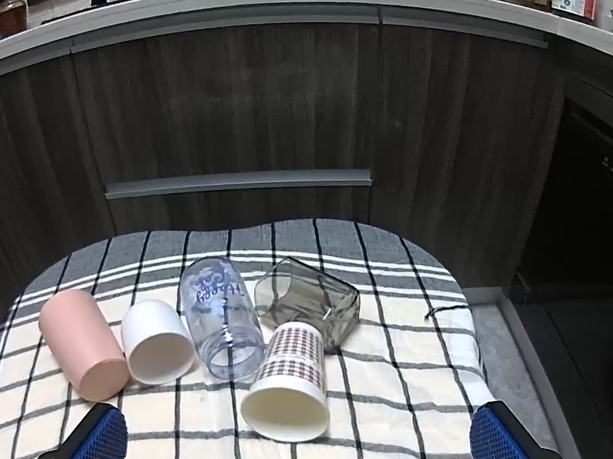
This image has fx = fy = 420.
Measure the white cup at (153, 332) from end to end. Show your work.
Real size: about 8.3 cm
Edge pixels: (145, 301), (168, 382)
Size in pixels = sqrt((168 - 145)^2 + (382 - 301)^2) = 84 px
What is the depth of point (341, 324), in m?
0.40
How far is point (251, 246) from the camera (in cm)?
55.9
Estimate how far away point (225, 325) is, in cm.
37.2
